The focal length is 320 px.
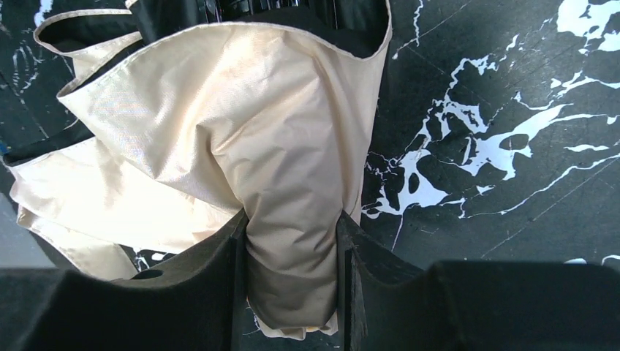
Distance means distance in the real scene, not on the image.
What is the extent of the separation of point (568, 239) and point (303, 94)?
0.122 m

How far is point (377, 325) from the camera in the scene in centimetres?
6.9

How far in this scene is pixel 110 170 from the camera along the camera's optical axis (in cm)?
17.4

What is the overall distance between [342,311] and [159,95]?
0.352 ft

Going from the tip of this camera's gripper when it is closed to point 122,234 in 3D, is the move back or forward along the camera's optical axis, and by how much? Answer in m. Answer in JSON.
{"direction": "forward", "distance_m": 0.030}

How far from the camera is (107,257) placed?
0.831ft

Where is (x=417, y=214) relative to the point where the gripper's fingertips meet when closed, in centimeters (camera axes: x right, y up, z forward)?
(5.9, 0.1, 0.1)

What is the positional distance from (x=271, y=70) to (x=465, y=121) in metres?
0.080

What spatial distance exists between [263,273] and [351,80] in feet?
0.263

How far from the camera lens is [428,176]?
0.142 meters

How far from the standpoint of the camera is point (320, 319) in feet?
0.426

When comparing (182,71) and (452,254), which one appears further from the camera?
(452,254)

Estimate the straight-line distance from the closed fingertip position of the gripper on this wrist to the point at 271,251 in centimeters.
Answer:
3.1

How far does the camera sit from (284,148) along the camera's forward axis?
10.8 centimetres

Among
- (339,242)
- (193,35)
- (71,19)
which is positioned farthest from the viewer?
(71,19)

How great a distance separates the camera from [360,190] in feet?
0.448

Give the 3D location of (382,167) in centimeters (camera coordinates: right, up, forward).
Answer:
(3.3, 0.5, 14.9)

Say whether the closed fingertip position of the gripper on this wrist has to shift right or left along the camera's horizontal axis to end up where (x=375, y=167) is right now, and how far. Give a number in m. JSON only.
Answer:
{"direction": "right", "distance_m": 0.039}

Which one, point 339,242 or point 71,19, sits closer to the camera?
point 339,242

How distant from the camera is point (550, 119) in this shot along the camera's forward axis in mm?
116

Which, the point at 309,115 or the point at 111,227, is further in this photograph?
the point at 111,227

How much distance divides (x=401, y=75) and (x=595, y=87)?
0.065m

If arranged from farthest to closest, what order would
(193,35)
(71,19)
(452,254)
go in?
(71,19), (452,254), (193,35)

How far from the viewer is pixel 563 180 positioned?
122 mm

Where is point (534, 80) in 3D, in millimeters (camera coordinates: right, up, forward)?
(81, 36, 114)

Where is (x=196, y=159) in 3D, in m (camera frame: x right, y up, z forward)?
(-0.041, 0.007, 0.114)

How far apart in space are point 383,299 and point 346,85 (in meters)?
0.075
